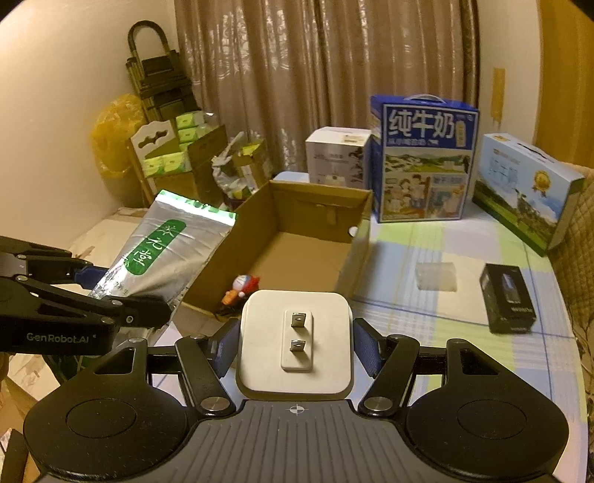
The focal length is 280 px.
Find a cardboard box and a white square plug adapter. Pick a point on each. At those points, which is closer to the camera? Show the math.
Cardboard box: pixel (531, 191), depth ≈ 45.2 cm
White square plug adapter: pixel (296, 341), depth ≈ 11.5 cm
Compare the depths: 11.5 < 45.2
Closer: white square plug adapter
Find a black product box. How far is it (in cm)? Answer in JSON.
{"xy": [508, 304], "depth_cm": 34.8}
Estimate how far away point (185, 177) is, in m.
1.19
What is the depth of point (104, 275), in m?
0.18
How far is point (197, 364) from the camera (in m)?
0.07
